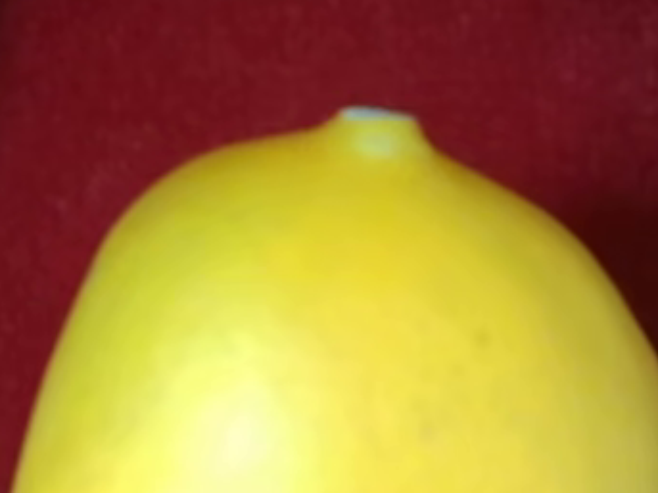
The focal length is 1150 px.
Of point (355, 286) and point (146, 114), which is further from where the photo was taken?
point (146, 114)

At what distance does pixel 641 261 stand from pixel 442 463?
0.15m

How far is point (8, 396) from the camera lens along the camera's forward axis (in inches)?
8.28

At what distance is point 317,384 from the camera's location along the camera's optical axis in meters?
0.08

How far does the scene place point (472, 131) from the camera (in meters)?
0.21

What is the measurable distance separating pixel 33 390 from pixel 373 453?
14.1 centimetres

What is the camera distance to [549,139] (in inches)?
8.48

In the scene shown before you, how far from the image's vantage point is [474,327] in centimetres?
8.7

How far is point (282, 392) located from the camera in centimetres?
8.3

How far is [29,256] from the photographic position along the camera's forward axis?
0.21 metres

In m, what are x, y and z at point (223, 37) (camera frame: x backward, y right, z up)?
(-0.204, -0.019, 0.037)

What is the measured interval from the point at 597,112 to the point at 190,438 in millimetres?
150

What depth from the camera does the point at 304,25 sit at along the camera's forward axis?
0.674ft

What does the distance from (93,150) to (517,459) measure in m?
0.14

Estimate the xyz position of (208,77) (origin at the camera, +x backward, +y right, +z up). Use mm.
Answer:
(-205, -21, 30)

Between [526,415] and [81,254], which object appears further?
[81,254]

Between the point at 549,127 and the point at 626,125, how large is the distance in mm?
14

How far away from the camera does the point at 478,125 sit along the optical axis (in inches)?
8.39

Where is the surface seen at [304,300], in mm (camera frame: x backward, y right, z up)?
(-86, -2, -4)
